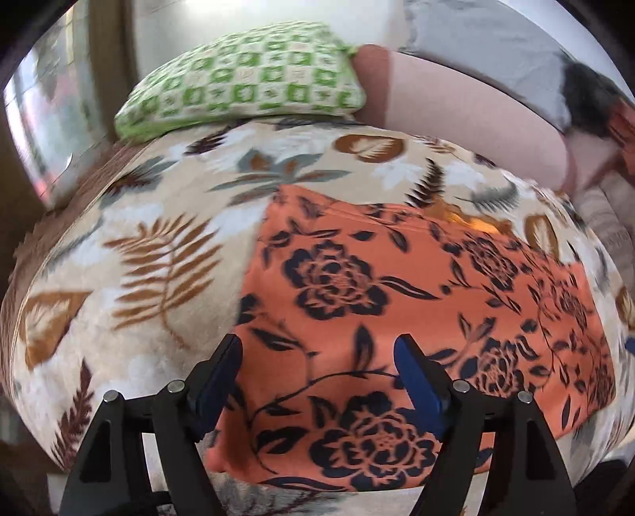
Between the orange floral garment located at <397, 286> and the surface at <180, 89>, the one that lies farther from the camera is the surface at <180, 89>.
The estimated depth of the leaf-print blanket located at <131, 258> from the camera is 20.5 centimeters.
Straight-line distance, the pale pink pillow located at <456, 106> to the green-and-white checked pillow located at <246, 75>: 47.7 centimeters.
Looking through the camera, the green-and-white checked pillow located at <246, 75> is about 31.9 centimeters away.
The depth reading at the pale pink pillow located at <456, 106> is 41.7 centimeters.
